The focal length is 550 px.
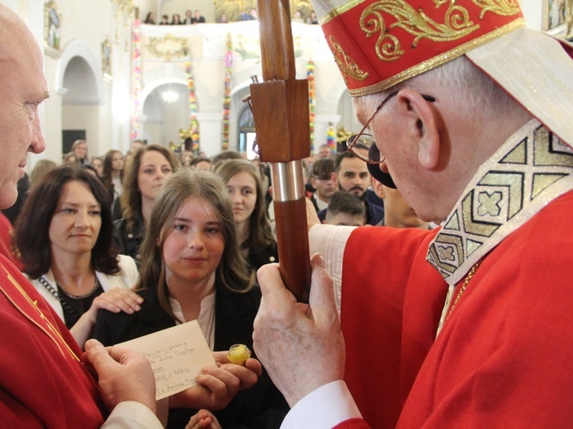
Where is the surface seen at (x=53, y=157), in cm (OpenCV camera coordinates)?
(-440, -108, 1048)

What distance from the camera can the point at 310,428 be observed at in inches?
41.6

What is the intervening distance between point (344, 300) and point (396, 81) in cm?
81

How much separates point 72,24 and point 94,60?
4.77 ft

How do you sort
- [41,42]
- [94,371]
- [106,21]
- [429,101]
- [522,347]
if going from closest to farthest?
[522,347], [429,101], [94,371], [41,42], [106,21]

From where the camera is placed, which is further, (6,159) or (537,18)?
(537,18)

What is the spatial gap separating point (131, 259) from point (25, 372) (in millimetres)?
1944

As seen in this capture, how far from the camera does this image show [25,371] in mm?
995

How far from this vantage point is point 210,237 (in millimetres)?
2208

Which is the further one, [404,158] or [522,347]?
[404,158]

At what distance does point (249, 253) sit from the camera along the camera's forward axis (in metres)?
3.21

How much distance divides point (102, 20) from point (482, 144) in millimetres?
14521

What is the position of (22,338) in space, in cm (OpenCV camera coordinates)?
(-49, 23, 102)

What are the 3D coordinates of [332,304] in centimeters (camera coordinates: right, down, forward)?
(10, 19, 117)

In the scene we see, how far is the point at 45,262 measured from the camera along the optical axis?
8.19ft

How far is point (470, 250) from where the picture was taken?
1.00 meters

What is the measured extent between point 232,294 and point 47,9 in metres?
9.73

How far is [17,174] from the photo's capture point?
1.15m

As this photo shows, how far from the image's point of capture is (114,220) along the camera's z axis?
15.0ft

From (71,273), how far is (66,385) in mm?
1566

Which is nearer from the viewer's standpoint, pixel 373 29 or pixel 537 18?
pixel 373 29

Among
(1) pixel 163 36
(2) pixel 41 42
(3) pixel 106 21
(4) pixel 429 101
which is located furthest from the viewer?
(1) pixel 163 36

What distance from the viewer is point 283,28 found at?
107 centimetres
